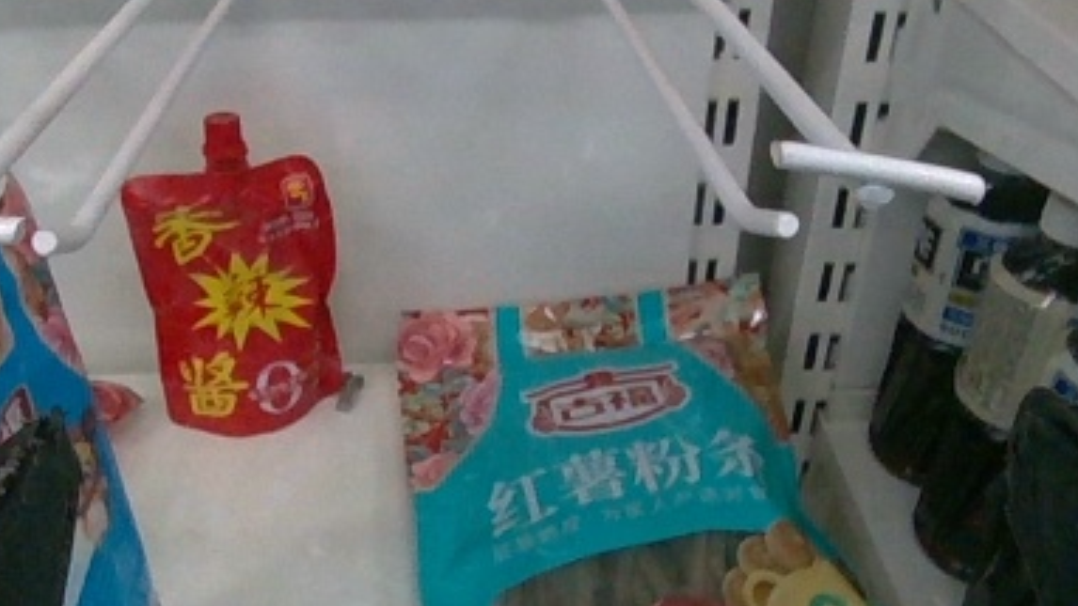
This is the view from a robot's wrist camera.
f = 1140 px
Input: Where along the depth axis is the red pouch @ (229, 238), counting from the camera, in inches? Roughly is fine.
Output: Roughly 22 inches.
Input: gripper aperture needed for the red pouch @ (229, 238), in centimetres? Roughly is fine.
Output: Roughly 9 centimetres.
